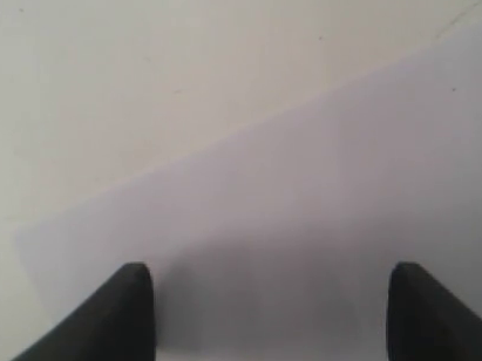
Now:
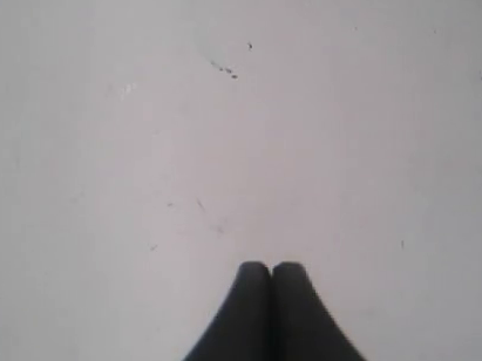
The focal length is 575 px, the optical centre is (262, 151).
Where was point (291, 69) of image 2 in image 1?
out of view
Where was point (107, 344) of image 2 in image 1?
out of view
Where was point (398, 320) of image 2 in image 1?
out of view
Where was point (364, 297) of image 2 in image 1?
out of view
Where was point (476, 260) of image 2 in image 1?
out of view
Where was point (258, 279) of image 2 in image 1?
on the gripper
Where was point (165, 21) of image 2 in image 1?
out of view
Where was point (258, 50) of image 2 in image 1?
out of view
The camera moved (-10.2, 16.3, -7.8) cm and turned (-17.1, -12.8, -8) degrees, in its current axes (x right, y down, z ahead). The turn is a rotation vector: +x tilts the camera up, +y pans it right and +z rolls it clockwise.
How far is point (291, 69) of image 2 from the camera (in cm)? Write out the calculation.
In image 1: out of view, so can't triangulate
Depth ≈ 26.9 cm
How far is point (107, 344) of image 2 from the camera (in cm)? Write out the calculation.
In image 1: out of view, so can't triangulate
Depth ≈ 32.1 cm
